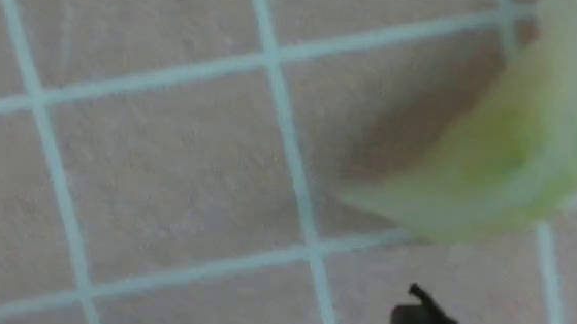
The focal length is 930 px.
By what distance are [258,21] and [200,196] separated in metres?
0.039

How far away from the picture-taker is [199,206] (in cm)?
19.8

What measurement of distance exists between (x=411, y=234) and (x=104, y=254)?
0.066 m

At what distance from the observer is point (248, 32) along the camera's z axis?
0.191 m

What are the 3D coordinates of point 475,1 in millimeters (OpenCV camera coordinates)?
(38, -33, 191)

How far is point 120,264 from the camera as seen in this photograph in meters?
0.200

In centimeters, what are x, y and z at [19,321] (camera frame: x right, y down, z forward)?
(-5.8, 3.4, 20.3)

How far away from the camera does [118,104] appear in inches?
7.60

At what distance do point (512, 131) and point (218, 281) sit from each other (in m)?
0.070

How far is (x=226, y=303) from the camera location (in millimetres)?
203

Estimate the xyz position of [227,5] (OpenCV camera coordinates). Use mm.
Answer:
(-12, -32, 190)

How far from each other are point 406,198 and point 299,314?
3.4 cm

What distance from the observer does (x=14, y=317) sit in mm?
202

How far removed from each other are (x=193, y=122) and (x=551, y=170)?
0.251 ft

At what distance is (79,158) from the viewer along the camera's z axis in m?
0.195

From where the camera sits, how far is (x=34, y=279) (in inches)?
7.90

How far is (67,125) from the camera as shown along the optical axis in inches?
7.63

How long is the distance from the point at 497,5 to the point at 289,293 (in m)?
0.075
